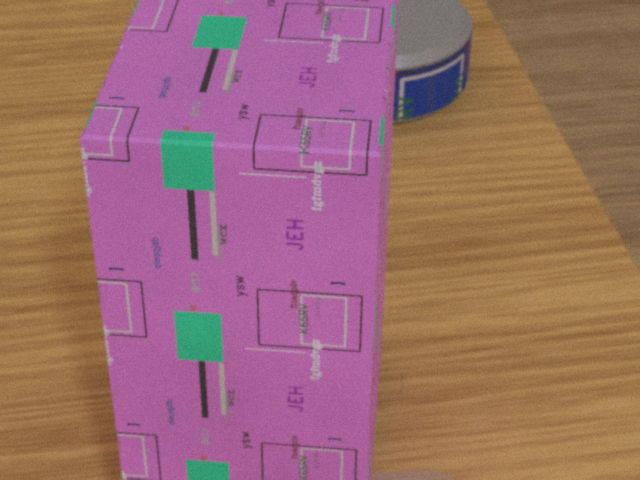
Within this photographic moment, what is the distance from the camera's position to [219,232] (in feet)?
0.980

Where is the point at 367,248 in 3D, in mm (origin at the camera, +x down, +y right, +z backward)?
(2, 11, -298)

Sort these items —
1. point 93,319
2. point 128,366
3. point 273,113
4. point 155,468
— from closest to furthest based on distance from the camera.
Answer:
point 273,113, point 128,366, point 155,468, point 93,319

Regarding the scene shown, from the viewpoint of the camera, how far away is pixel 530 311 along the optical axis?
48.2 centimetres

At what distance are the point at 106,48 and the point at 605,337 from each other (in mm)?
286

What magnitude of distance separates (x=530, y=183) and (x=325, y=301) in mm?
254

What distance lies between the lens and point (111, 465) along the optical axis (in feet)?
1.385

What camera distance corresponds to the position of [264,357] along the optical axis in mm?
322

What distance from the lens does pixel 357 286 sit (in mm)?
305

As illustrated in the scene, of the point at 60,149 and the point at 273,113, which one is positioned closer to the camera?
the point at 273,113

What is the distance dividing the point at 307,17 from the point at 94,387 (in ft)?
0.581

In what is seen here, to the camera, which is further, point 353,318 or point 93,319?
point 93,319

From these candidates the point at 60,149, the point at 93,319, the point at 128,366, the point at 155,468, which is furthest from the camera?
the point at 60,149

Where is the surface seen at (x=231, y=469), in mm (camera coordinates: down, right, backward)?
(60, -23, -348)

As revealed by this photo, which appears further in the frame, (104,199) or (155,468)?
(155,468)

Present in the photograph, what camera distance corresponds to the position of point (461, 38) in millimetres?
573

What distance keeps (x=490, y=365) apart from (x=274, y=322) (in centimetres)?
16.4

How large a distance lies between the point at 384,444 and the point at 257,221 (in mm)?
156

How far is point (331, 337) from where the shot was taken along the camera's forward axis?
0.315 meters

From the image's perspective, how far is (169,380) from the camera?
32.9cm

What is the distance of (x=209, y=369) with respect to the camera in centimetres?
32.6

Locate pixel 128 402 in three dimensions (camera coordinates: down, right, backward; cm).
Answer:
(4.1, -4.9, -33.6)

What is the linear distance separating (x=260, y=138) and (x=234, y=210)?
0.062ft
